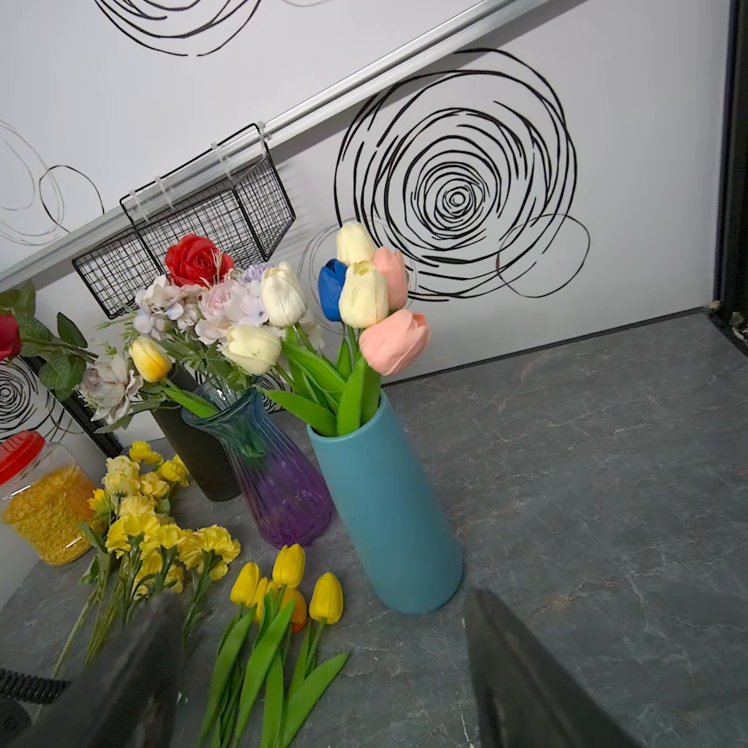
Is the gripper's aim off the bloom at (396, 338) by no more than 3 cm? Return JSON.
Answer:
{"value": false}
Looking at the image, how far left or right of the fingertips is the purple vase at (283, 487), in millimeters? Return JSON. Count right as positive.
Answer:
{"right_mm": -51}
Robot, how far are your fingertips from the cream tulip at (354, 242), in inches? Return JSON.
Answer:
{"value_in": 10.7}
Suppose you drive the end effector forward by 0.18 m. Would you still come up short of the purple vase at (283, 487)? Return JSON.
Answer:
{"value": true}
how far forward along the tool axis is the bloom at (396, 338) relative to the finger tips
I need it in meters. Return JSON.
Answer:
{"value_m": 0.184}
